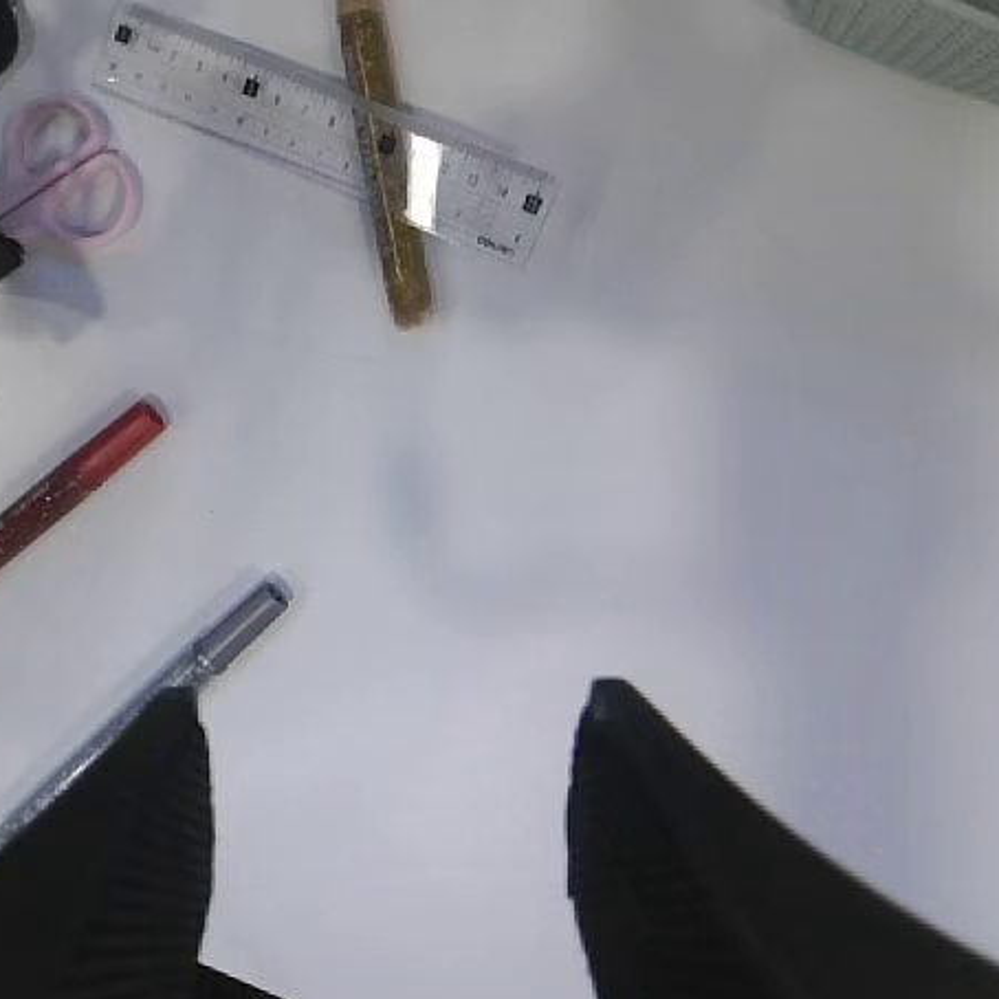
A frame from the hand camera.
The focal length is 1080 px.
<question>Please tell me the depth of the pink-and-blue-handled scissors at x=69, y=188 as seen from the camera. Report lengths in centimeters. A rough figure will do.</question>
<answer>36 centimeters</answer>
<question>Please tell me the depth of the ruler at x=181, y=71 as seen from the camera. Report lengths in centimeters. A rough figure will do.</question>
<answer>36 centimeters</answer>
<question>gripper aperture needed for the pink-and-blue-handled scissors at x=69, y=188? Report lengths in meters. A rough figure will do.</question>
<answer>0.05 meters</answer>
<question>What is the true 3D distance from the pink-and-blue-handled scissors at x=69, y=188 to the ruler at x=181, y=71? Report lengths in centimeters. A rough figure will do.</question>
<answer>5 centimeters</answer>
